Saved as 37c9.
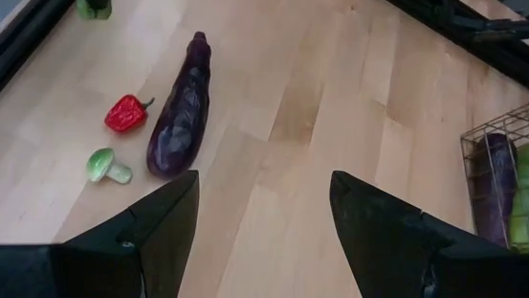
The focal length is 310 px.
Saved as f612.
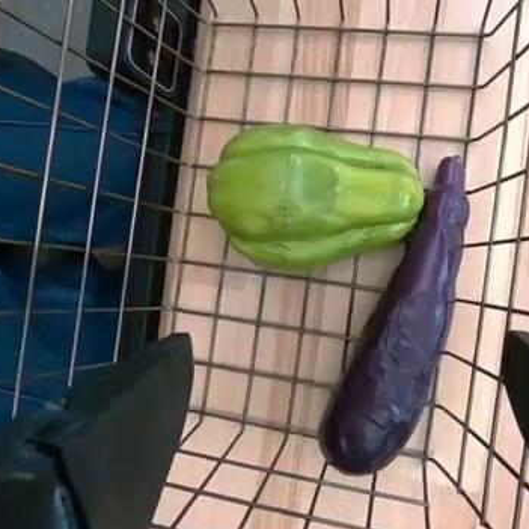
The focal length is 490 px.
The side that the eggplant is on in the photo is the right.
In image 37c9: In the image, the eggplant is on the left.
